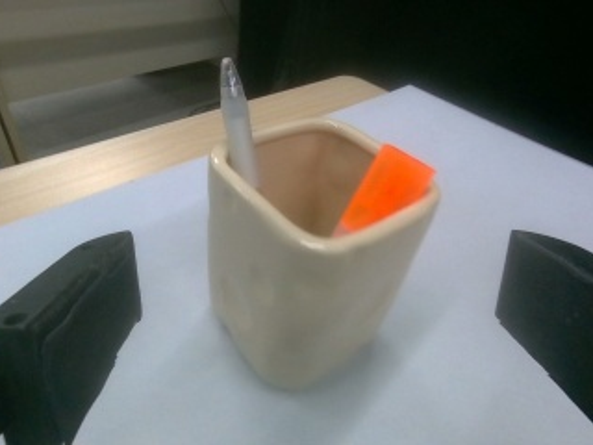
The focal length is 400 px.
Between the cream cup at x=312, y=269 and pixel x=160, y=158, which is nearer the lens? cream cup at x=312, y=269
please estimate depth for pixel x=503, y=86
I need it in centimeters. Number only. 62.5
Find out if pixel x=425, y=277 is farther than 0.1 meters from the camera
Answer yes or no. Yes.
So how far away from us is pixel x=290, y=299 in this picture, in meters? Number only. 0.155
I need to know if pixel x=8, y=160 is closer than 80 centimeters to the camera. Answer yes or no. No.
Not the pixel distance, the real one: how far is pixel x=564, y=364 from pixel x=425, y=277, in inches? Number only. 8.2
